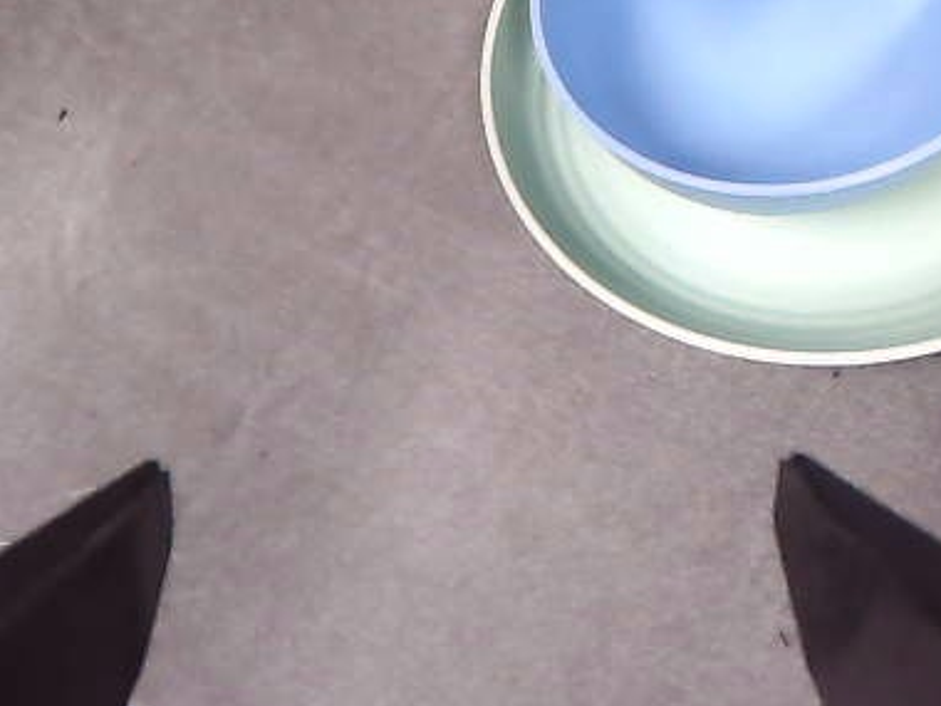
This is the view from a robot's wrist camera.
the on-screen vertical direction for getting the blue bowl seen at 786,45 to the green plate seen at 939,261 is down
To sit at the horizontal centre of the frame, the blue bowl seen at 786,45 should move left.
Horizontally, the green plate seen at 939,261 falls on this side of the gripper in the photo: right
